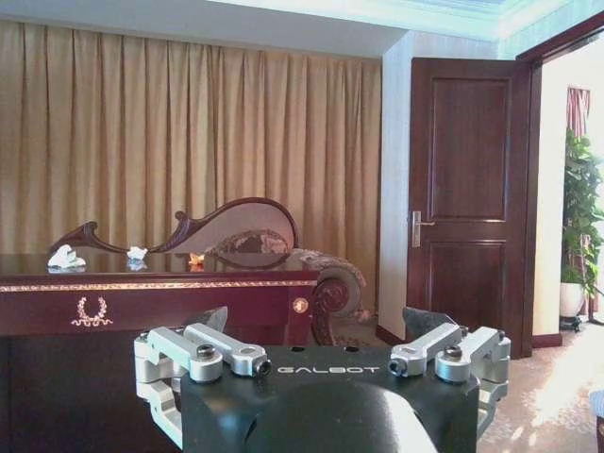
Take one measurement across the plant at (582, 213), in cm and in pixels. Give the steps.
True size ≈ 118.5 cm
Opposite edges: (580, 282), (586, 137)
Size in the image = √((586 - 580)² + (282 - 137)²) = 145 px
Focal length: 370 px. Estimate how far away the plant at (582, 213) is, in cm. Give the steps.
Depth = focal length · true size / size in the image = 370 · 118.5 / 145 = 302.4 cm
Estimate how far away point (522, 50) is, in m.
2.52
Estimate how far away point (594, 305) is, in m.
3.46
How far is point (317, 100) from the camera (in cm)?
323.1
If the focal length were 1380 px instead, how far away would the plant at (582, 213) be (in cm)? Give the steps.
Depth = focal length · true size / size in the image = 1380 · 118.5 / 145 = 1127.8 cm
